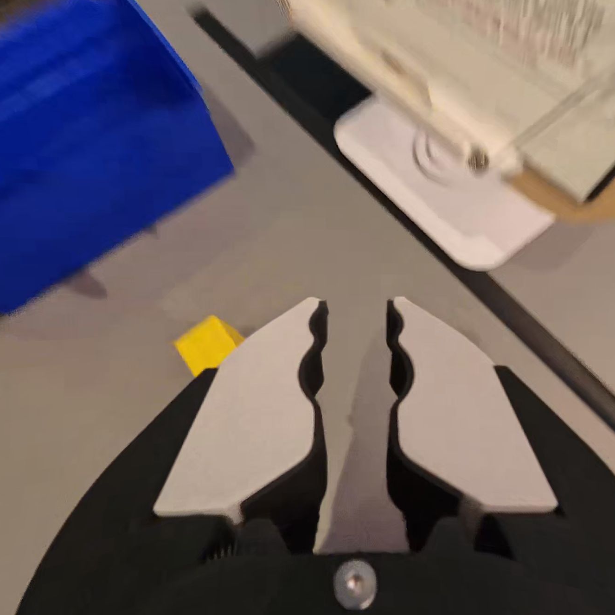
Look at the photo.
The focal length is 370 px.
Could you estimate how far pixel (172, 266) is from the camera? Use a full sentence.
As far as I can tell, pixel (172, 266) is 39.0cm from the camera.
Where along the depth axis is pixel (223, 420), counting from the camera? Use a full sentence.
Seen from the camera, pixel (223, 420) lies at a depth of 8.2cm.
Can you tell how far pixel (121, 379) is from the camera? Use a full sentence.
The camera sees pixel (121, 379) at a depth of 35.6cm.
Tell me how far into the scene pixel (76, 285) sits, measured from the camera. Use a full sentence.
From the viewpoint of this photo, pixel (76, 285) is 41.0cm away.
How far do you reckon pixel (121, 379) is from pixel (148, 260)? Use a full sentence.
The Euclidean distance from pixel (121, 379) to pixel (148, 260) measures 11.8cm.
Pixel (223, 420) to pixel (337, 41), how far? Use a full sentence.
distance from pixel (223, 420) to pixel (337, 41) is roughly 25.2cm
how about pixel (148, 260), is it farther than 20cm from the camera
Yep.
